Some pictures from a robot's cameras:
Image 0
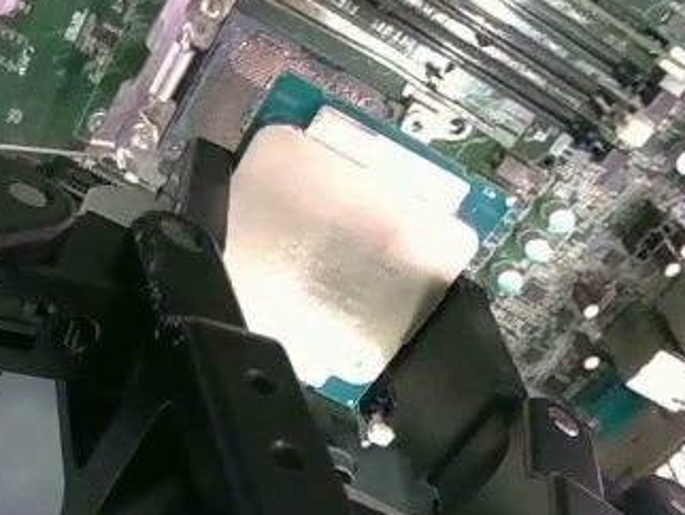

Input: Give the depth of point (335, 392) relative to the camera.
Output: 158 mm
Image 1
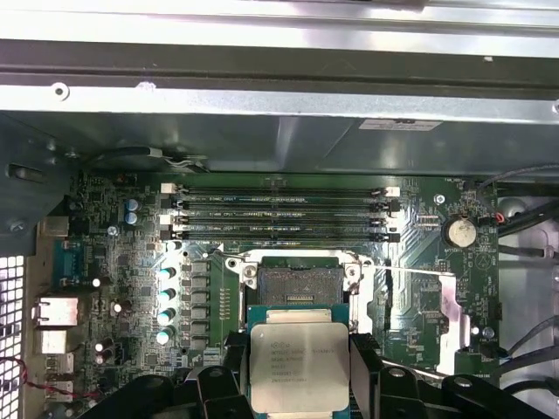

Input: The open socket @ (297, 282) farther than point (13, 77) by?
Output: 148 mm
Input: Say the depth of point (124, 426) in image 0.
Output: 93 mm
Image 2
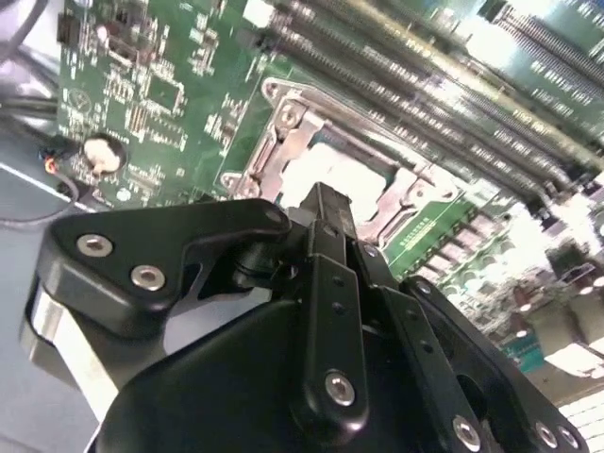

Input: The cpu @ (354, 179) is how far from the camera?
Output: 178 mm
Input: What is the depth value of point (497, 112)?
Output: 153 mm
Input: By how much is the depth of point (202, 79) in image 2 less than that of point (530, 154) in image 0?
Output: 101 mm
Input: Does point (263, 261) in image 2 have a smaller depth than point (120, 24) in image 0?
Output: yes
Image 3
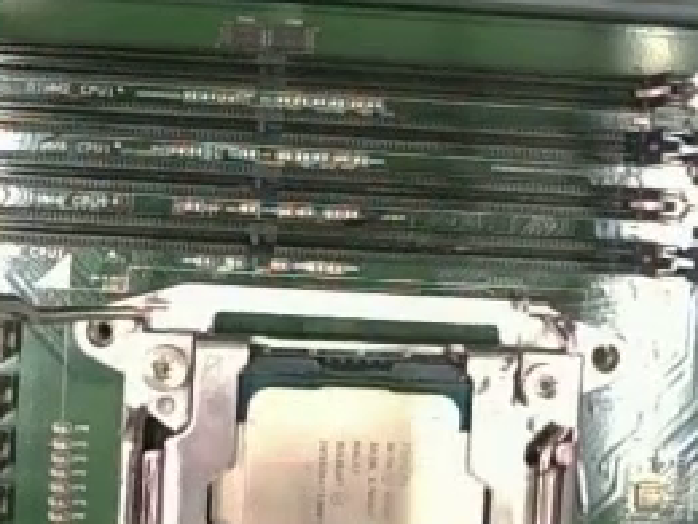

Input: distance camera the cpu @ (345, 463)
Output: 197 mm
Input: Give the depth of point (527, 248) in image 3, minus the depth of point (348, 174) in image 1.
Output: -41 mm
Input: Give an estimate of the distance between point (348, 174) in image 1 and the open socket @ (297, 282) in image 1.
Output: 84 mm
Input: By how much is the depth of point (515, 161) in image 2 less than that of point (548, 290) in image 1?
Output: 100 mm
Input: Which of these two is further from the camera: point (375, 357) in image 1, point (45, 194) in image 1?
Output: point (45, 194) in image 1
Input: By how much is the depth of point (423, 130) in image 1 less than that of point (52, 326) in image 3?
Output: 56 mm
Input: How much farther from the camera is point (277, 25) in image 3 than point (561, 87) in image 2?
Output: 53 mm
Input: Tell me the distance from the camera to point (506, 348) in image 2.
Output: 236 mm
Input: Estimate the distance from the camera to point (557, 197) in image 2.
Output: 157 mm
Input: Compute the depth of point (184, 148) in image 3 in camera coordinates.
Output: 197 mm
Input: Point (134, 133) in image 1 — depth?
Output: 159 mm
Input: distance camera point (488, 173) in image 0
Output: 273 mm
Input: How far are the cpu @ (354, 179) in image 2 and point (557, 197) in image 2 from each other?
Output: 86 mm
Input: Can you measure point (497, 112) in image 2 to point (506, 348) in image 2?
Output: 159 mm
